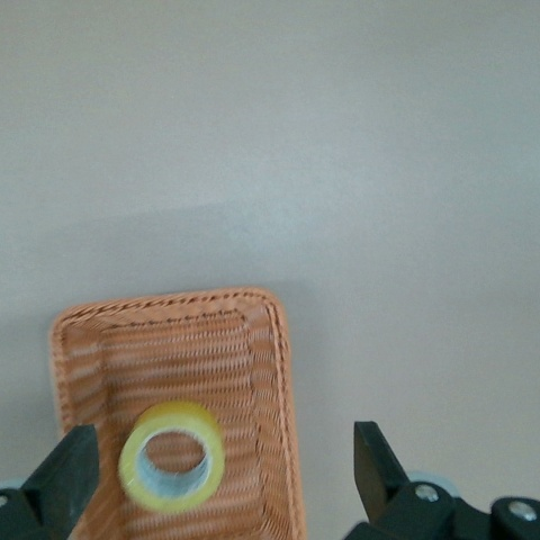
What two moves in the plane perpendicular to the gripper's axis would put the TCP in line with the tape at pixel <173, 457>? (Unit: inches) left by 3.1 and down by 7.6
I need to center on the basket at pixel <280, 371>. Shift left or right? right
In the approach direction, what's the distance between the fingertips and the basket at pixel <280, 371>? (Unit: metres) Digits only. 0.283
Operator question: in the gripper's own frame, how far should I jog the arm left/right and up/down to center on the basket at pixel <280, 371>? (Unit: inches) right by 1.6 and down by 3.1
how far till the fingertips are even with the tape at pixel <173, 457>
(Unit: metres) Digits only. 0.317
